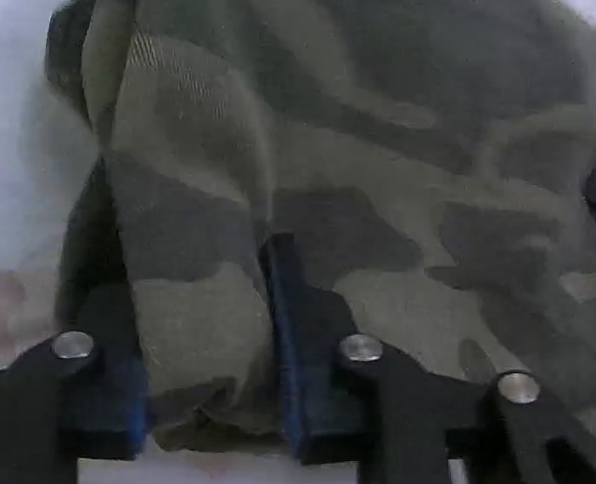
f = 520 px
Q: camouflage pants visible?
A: yes
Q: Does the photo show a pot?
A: no
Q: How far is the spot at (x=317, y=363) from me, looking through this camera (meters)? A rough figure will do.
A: ~0.09 m
